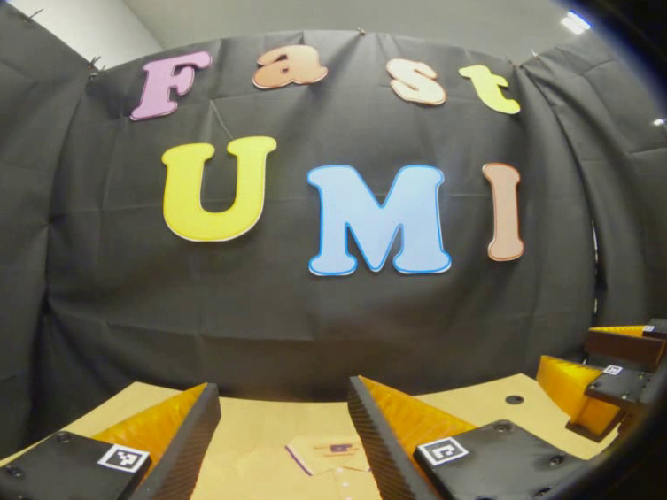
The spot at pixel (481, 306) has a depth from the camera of 730 mm.
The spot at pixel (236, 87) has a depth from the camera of 718 mm.
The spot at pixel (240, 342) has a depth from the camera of 675 mm.
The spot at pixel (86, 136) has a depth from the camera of 663 mm.
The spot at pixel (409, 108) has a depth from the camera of 749 mm.
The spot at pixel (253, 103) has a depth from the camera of 720 mm.
